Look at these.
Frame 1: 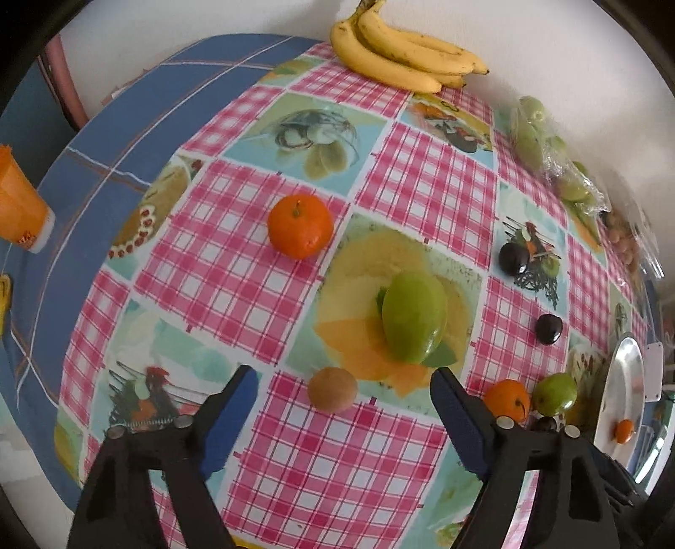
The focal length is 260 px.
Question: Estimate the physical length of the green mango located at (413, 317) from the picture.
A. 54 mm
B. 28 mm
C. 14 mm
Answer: A

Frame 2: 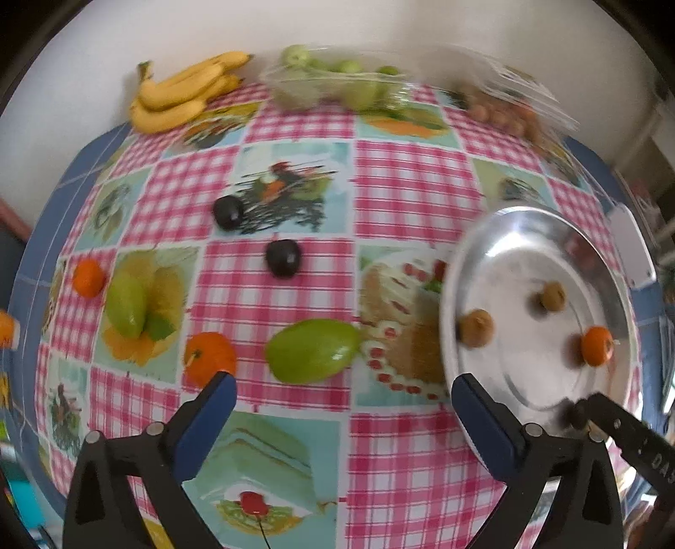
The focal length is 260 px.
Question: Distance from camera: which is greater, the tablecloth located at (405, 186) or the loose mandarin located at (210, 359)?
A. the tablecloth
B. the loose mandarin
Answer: A

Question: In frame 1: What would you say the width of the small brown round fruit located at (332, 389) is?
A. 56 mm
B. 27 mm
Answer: B

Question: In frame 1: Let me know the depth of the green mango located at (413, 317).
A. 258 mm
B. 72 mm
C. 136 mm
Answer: C

